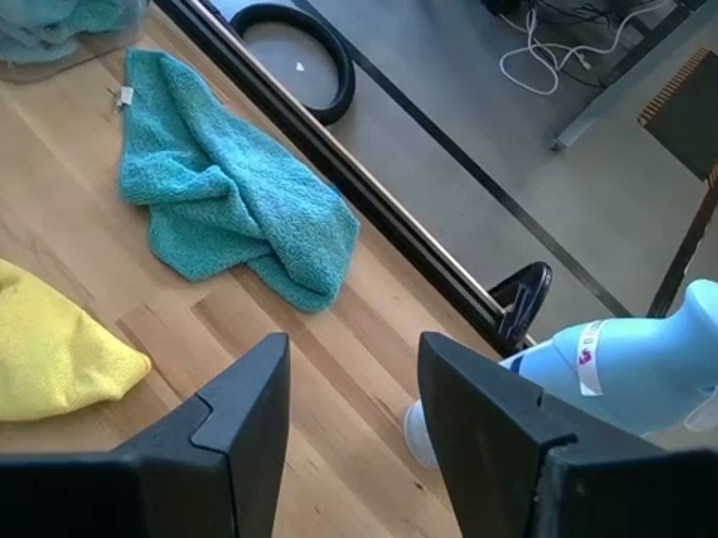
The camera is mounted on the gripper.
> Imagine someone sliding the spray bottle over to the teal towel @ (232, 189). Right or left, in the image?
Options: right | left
left
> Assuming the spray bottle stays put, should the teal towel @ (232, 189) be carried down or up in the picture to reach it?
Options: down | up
down
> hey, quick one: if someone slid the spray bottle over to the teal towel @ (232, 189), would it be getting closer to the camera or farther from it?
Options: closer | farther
farther
